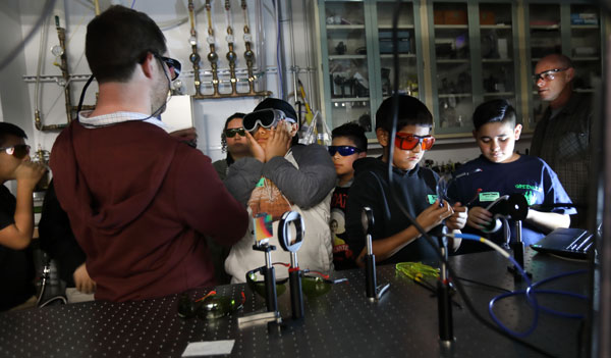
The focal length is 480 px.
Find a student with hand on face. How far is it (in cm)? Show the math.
Pixel: (281, 190)
Opposite edges: (273, 98), (287, 273)
Size in pixels = √((287 − 273)² + (273 − 98)²) = 176 px
Actual size ≈ 54.9 cm
Depth = focal length × actual size / size in pixels = 480 × 54.9 / 176 = 149.7 cm
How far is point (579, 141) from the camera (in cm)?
228.2
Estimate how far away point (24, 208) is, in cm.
153.3
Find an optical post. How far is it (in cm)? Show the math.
Pixel: (294, 264)
Opposite edges: (289, 211), (297, 318)
Size in pixels = √((297 − 289)² + (318 − 211)²) = 107 px
Actual size ≈ 22.2 cm
Depth = focal length × actual size / size in pixels = 480 × 22.2 / 107 = 99.6 cm
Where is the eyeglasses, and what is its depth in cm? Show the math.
Pixel: (264, 118)
Opposite edges: (242, 122), (292, 118)
Size in pixels = √((292 − 242)² + (122 − 118)²) = 50 px
Actual size ≈ 16.2 cm
Depth = focal length × actual size / size in pixels = 480 × 16.2 / 50 = 155.5 cm
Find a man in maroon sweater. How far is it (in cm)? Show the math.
Pixel: (139, 173)
Opposite edges: (110, 8), (161, 294)
Size in pixels = √((161 − 110)² + (294 − 8)²) = 291 px
Actual size ≈ 70.2 cm
Depth = focal length × actual size / size in pixels = 480 × 70.2 / 291 = 115.8 cm
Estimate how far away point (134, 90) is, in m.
1.198
